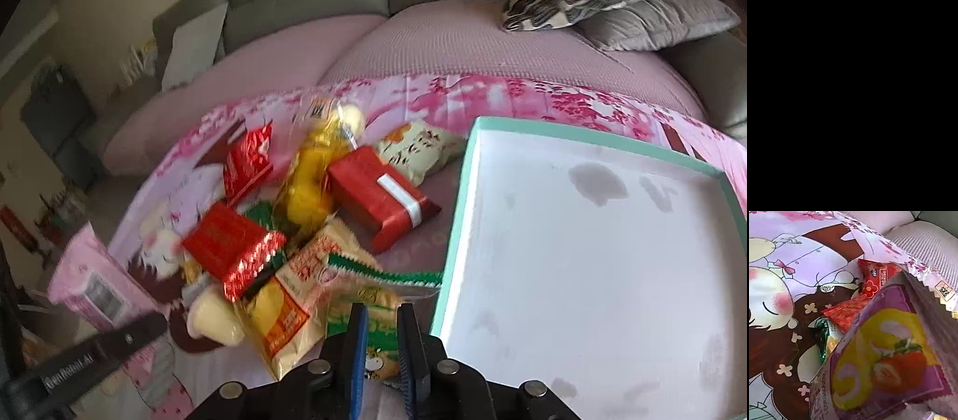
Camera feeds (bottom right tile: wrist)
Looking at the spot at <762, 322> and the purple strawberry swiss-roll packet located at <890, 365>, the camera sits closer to the purple strawberry swiss-roll packet located at <890, 365>.
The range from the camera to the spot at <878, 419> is 2 inches.
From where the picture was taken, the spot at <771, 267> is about 9 inches away.
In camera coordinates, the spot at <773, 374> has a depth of 6 inches.
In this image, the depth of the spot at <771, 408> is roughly 5 inches.
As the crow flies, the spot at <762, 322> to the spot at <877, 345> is 6 inches.
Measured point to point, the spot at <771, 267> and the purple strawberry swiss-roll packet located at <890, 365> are 8 inches apart.
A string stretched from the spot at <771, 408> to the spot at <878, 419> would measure 5 inches.
